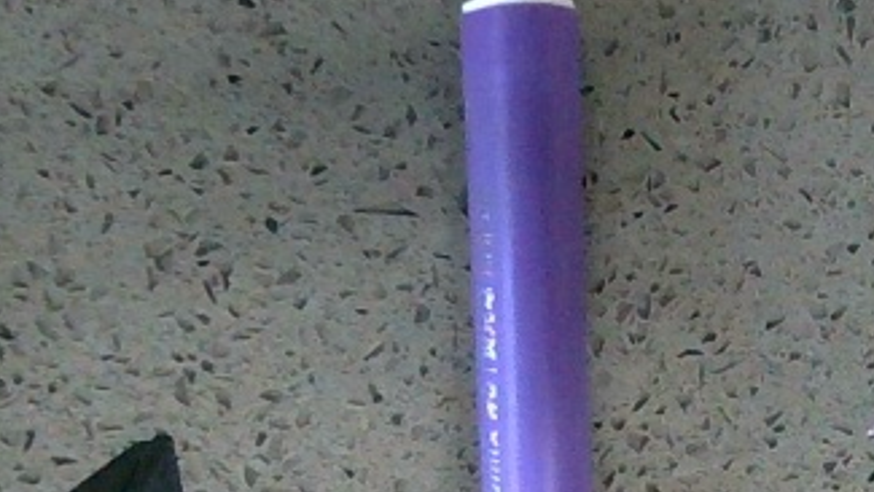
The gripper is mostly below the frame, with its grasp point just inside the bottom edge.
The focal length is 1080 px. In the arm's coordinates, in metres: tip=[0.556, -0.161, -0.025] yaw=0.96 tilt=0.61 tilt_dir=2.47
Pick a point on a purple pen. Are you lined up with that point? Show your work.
Purple pen: pixel (533, 380)
Where the gripper would land if lowered vertically: (551, 442)
Offset right in the image ≈ -0.003 m
Offset up in the image ≈ 0.008 m
Image right, in the arm's axes = (cos(yaw), sin(yaw)) = (cos(0.96), sin(0.96)) = (0.574, 0.819)
Image up, in the arm's axes = (-sin(yaw), cos(yaw)) = (-0.819, 0.574)
Move = offset right * image right + offset up * image up = -0.003 * (0.574, 0.819) + 0.008 * (-0.819, 0.574) = (-0.008, 0.002) m
New position = tip + move = (0.556, -0.161) + (-0.008, 0.002) = (0.548, -0.159) m
Distance to move = sqrt((-0.008)^2 + 0.002^2) = 0.008 m
Lined up (within 0.02 m)? 0.008 < 0.02, so yes
